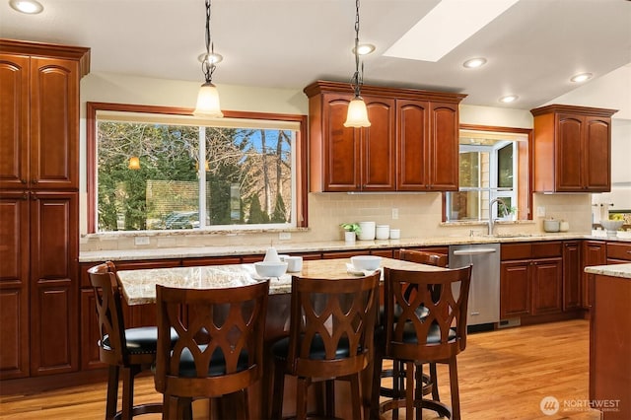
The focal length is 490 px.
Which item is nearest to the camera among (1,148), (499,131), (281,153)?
(1,148)

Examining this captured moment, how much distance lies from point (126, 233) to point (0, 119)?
1.33 meters

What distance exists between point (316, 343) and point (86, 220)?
278 centimetres

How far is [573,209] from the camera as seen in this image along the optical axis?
20.8 feet

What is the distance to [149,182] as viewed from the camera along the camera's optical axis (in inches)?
177

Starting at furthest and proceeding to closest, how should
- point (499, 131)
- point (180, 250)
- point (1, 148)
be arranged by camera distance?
point (499, 131), point (180, 250), point (1, 148)

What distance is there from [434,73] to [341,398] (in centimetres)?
340

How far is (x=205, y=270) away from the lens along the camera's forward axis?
2.86 m

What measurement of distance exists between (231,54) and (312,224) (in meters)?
1.81

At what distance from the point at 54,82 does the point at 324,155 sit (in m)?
2.30

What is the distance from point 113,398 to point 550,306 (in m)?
4.66

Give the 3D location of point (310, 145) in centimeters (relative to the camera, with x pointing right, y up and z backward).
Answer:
(-5, 65, -496)

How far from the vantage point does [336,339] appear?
2.15m

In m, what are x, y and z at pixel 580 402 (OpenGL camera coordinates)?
(1.74, -1.26, -3.23)

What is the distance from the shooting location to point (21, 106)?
3.48m

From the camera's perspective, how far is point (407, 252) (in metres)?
3.51

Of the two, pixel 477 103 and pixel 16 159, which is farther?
pixel 477 103

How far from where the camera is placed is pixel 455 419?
8.20 feet

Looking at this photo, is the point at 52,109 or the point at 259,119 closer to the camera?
the point at 52,109

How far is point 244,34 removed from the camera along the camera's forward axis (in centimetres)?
387

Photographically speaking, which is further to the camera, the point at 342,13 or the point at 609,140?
the point at 609,140

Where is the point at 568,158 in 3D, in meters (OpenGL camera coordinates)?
(2.99, 0.61, -5.83)

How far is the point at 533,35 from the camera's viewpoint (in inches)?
174
